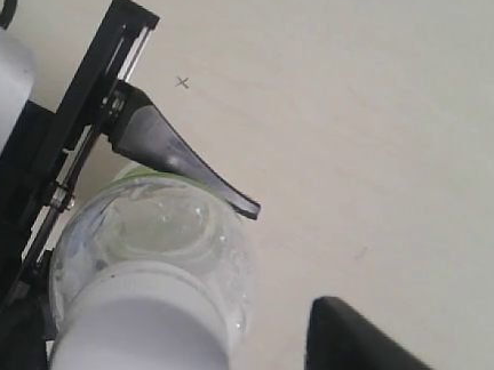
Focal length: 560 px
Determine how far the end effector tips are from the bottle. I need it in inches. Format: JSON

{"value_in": 0.6}

